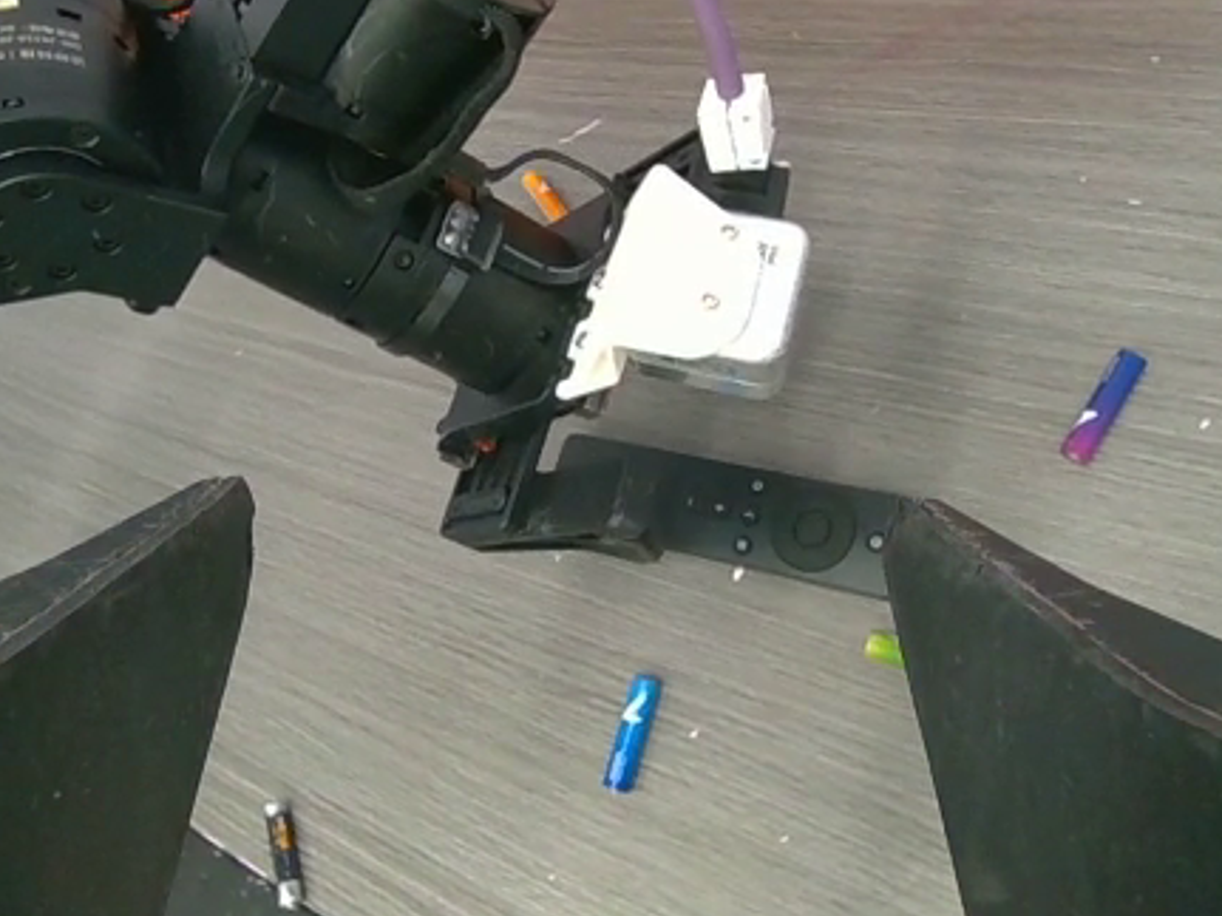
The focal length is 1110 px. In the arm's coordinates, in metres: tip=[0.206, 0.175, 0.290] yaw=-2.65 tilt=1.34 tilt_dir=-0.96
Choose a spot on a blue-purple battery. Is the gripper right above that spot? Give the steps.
Blue-purple battery: at (647, 690)
Going straight down, the gripper lands at: (949, 743)
Offset right in the image ≈ -0.106 m
Offset up in the image ≈ 0.024 m
Image right, in the arm's axes = (cos(yaw), sin(yaw)) = (cos(-2.65), sin(-2.65)) = (-0.882, -0.472)
Image up, in the arm's axes = (-sin(yaw), cos(yaw)) = (0.472, -0.882)
Move = offset right × image right + offset up × image up = -0.106 × (-0.882, -0.472) + 0.024 × (0.472, -0.882) = (0.105, 0.029) m
Target = tip + move = (0.206, 0.175) + (0.105, 0.029) = (0.311, 0.204) m
Distance to move = √(0.105² + 0.029²) = 0.109 m
Lined up (within 0.02 m)? 0.109 ≥ 0.02, so no
